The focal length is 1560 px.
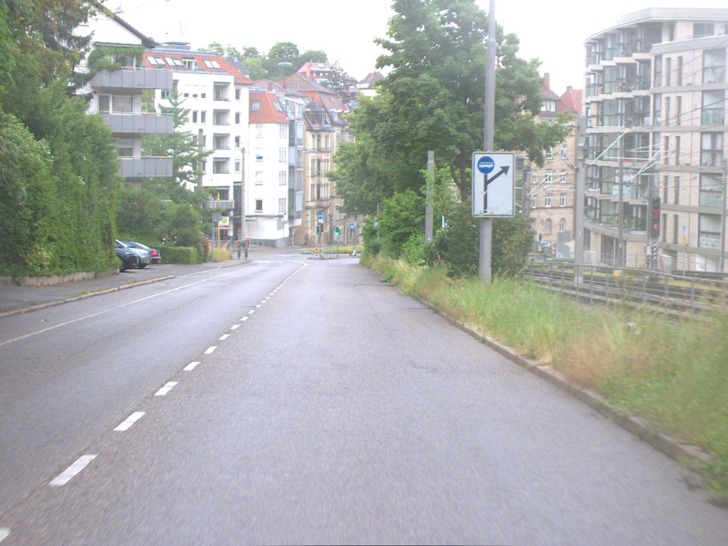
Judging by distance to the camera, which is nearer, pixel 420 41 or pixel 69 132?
pixel 420 41

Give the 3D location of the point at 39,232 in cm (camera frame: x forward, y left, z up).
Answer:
(4617, 960, 119)

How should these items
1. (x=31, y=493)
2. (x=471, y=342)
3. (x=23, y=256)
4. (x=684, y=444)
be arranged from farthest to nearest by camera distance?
(x=23, y=256) → (x=471, y=342) → (x=684, y=444) → (x=31, y=493)

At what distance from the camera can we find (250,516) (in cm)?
882

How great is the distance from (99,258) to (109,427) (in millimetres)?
42227

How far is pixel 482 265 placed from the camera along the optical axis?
36695mm

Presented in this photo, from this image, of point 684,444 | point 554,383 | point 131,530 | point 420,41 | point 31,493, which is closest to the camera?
point 131,530

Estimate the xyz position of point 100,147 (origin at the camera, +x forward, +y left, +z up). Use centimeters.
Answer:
(5420, 915, 432)

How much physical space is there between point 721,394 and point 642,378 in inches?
110

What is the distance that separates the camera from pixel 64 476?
10.2m

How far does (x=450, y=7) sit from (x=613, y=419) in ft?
98.5

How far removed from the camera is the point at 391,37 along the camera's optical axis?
4246 cm

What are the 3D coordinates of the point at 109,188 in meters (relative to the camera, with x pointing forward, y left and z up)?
(54.61, 8.91, 2.93)

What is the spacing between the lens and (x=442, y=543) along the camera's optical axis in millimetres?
8124

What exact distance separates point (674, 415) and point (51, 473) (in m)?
5.24

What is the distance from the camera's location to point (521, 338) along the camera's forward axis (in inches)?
914

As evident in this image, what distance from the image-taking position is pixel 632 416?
532 inches

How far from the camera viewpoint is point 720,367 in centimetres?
1238

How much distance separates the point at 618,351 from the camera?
16321mm

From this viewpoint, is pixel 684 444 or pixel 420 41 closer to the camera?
pixel 684 444

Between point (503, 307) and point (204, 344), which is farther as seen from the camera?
point (503, 307)

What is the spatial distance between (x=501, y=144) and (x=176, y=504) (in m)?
27.5

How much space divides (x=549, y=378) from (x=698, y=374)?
17.1ft
